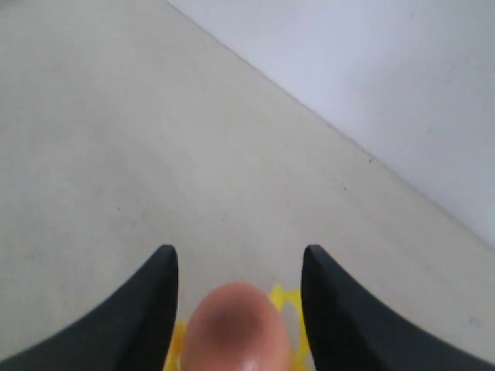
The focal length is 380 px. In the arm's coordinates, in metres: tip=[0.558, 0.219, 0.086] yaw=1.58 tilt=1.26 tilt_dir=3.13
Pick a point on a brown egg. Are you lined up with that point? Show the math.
Brown egg: at (236, 332)
Going straight down, the gripper lands at: (237, 313)
Gap right in the image ≈ 0.000 m
Gap up in the image ≈ -0.006 m
Image right, in the arm's axes = (cos(yaw), sin(yaw)) = (cos(1.58), sin(1.58)) = (-0.009, 1.000)
Image up, in the arm's axes = (-sin(yaw), cos(yaw)) = (-1.000, -0.009)
Move = gap right × image right + gap up × image up = 0.000 × (-0.009, 1.000) + (-0.006) × (-1.000, -0.009) = (0.006, 0.000) m
Target = tip + move = (0.558, 0.219) + (0.006, 0.000) = (0.564, 0.219) m
Distance to move = √(0.006² + 0.000²) = 0.006 m
Lined up (within 0.02 m)? 0.006 < 0.02, so yes
